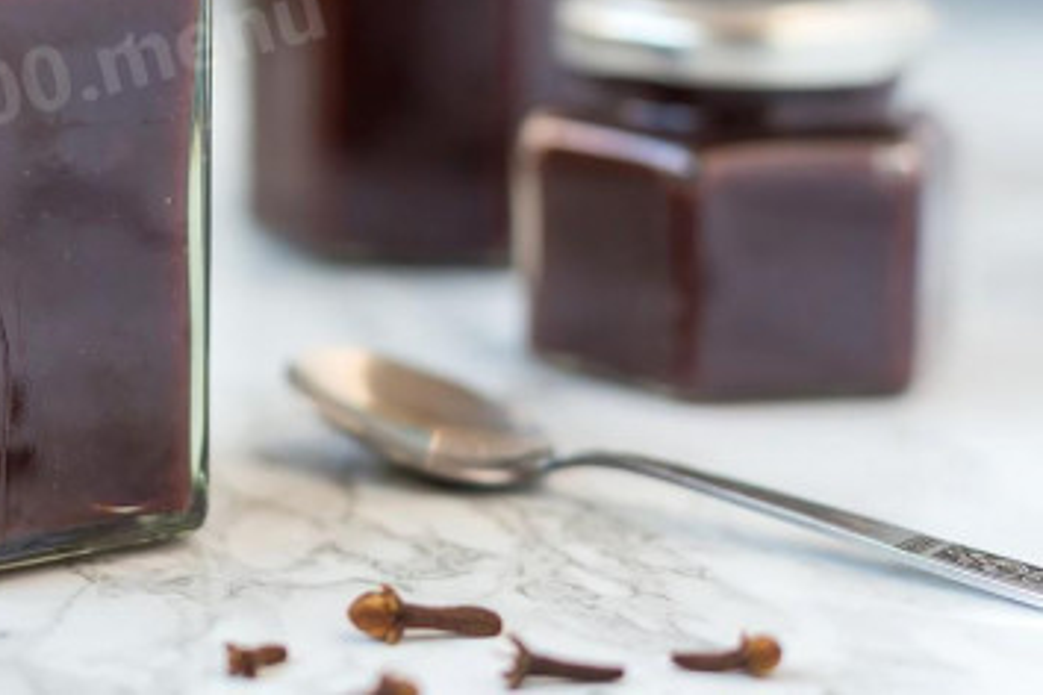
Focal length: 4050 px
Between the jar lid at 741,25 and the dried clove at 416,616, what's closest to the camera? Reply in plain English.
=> Of the two, the jar lid at 741,25 and the dried clove at 416,616, the one nearest the camera is the dried clove.
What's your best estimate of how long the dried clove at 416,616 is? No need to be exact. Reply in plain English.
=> Taking its longest dimension, the dried clove at 416,616 measures about 0.02 metres.
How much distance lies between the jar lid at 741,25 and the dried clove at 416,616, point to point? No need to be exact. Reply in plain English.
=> The straight-line distance between the jar lid at 741,25 and the dried clove at 416,616 is 0.13 metres.
